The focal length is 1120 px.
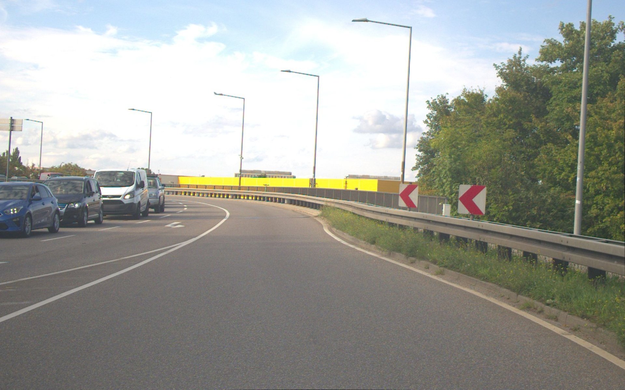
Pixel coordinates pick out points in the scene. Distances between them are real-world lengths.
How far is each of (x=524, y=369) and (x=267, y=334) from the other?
9.27 ft

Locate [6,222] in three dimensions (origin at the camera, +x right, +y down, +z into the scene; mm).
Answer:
(-7712, 783, 28261)

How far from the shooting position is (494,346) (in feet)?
33.6

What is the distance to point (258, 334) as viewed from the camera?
10.8 m

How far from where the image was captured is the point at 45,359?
9.27 m

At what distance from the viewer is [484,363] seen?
31.1 feet

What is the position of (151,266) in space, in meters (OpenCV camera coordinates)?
(-2.73, 1.29, 19.16)

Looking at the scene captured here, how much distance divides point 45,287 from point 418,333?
20.4ft

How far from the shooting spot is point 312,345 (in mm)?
10035

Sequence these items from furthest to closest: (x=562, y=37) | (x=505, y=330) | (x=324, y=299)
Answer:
(x=562, y=37)
(x=324, y=299)
(x=505, y=330)

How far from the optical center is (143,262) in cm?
1998

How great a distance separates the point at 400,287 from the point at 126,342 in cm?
635

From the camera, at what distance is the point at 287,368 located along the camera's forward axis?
8.96m

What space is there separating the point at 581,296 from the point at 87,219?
82.1 feet

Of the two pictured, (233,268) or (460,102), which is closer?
(233,268)

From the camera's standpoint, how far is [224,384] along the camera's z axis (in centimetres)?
821

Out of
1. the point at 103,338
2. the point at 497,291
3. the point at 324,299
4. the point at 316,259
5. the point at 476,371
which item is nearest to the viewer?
the point at 476,371

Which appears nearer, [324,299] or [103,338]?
[103,338]

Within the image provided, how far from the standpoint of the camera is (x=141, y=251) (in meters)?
23.1

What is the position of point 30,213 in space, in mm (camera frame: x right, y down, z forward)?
(-7138, 559, 28424)

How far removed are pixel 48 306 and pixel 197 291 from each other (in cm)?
252

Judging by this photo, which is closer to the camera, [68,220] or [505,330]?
[505,330]

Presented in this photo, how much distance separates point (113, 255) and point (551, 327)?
12.0 metres
